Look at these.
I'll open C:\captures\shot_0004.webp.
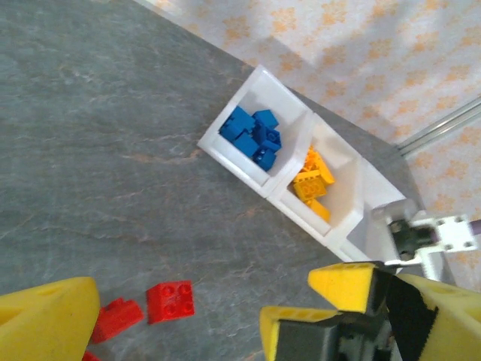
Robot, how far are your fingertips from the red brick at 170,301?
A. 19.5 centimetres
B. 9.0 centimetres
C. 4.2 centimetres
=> A
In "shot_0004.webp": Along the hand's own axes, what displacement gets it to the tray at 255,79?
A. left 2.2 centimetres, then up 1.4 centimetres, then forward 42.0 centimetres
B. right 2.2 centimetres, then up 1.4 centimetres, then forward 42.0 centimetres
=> B
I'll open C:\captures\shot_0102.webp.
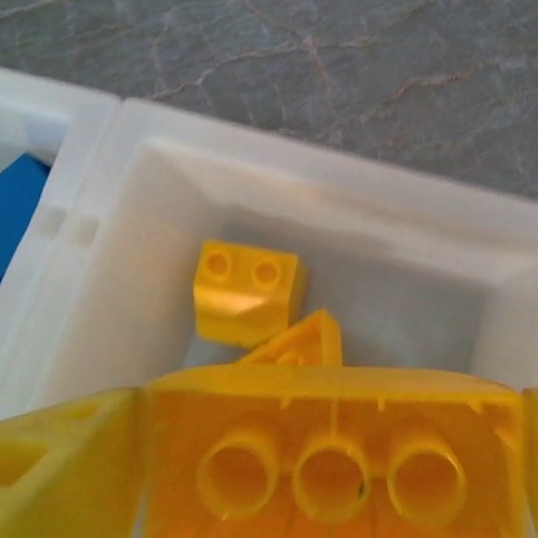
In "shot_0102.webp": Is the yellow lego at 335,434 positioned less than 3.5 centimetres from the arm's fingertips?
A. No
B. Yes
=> B
